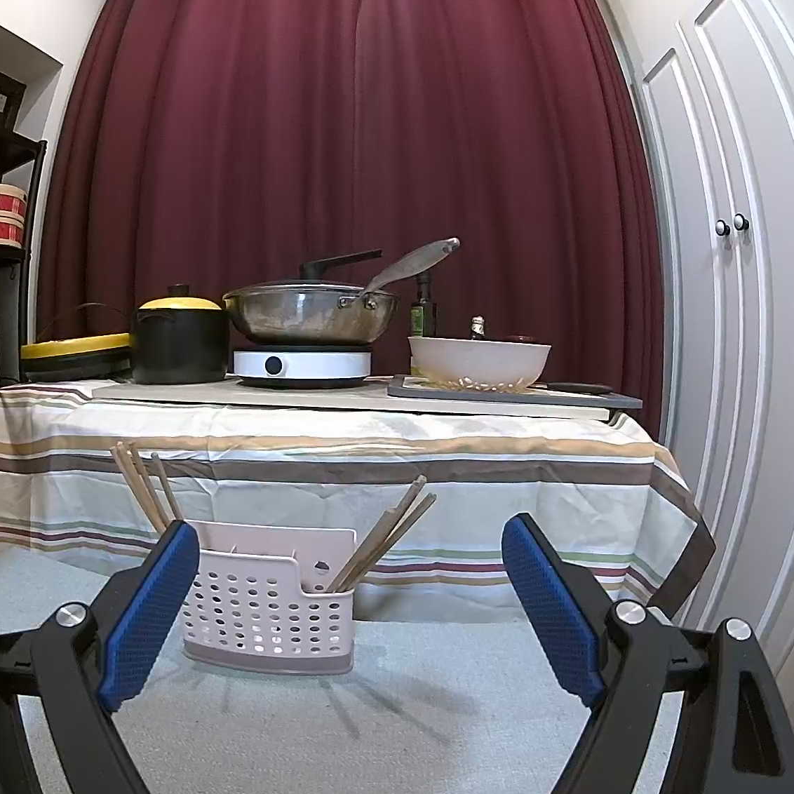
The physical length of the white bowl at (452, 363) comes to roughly 20.5 centimetres.
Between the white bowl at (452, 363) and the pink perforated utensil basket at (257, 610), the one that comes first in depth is the pink perforated utensil basket.
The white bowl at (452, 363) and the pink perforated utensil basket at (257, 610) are 42.8 centimetres apart.
